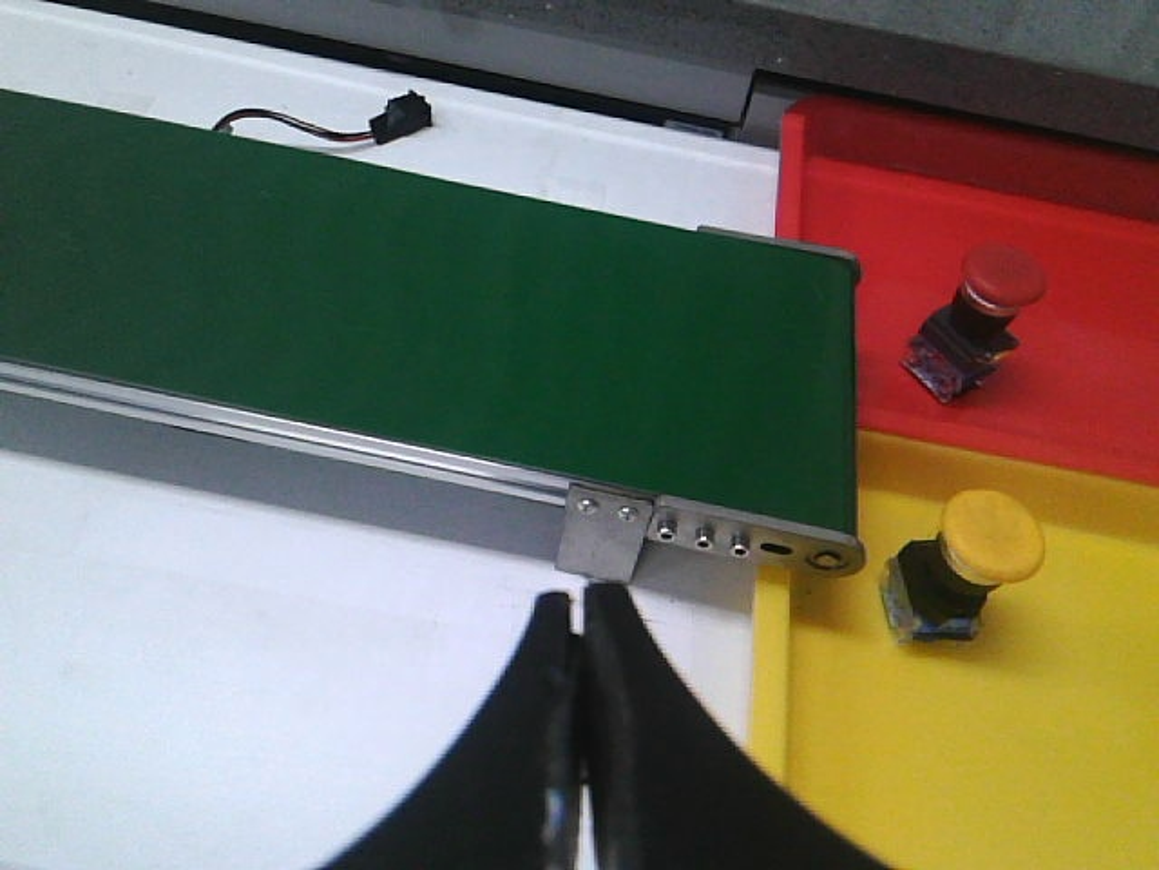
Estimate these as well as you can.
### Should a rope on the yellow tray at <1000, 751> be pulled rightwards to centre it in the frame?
no

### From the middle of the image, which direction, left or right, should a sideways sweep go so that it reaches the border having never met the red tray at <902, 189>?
left

